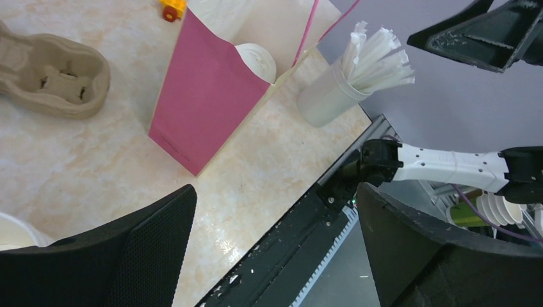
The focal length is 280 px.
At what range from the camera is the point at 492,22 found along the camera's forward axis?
0.28 m

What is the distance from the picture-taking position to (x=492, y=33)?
11.07 inches

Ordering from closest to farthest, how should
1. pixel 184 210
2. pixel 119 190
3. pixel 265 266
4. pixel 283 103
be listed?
pixel 184 210 < pixel 119 190 < pixel 265 266 < pixel 283 103

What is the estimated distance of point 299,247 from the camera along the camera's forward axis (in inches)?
20.83

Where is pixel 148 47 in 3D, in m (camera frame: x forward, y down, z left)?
(0.522, -0.203, 0.241)

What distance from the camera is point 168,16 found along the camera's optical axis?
0.56 m

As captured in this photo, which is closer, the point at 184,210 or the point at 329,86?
the point at 184,210

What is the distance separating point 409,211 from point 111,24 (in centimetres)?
58.6

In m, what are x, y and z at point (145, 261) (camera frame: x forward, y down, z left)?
(0.092, 0.036, 0.044)

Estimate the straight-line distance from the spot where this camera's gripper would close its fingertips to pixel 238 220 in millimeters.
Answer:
362

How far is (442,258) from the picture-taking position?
0.07 metres

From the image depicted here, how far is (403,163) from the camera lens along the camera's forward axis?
528 millimetres

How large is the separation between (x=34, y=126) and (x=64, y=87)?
6.7cm

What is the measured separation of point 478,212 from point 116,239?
0.91 m

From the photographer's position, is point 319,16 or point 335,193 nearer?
point 319,16

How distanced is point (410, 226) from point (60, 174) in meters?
0.45

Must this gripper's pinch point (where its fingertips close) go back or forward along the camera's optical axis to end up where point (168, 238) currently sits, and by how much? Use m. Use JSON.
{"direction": "back", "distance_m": 0.039}

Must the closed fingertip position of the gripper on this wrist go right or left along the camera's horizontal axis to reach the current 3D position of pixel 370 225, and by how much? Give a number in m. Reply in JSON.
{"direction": "right", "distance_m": 0.043}

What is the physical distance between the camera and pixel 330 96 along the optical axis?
600 millimetres

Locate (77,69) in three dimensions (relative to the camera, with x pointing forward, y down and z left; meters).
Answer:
(0.394, -0.121, 0.286)

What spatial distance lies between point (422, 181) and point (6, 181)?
932mm

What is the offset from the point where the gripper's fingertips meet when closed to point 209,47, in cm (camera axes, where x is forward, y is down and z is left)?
(11.7, -12.2, 6.5)

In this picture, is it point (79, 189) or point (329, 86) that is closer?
point (79, 189)

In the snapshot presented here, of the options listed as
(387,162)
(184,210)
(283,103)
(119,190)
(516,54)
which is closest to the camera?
(184,210)

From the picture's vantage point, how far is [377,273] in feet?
0.39

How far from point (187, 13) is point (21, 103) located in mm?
256

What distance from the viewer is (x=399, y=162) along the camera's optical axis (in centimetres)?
52.8
